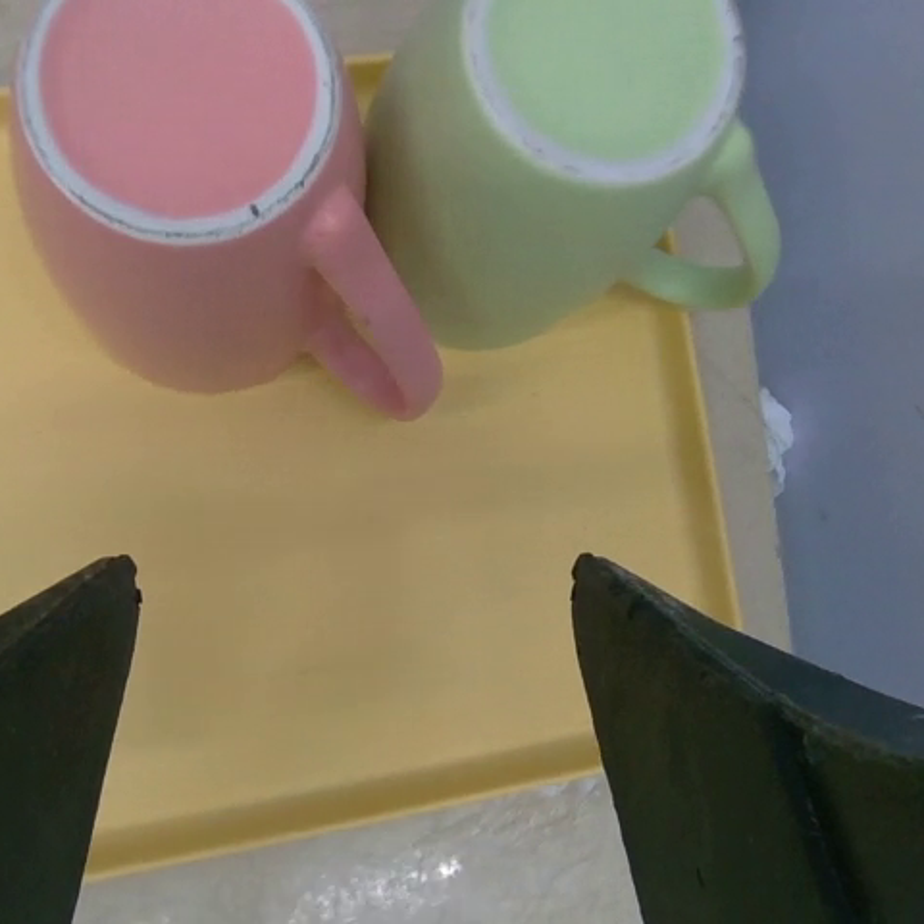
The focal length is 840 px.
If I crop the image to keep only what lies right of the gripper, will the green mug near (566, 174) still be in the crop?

Yes

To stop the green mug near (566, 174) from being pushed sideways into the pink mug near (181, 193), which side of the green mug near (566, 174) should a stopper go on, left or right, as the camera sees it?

Left

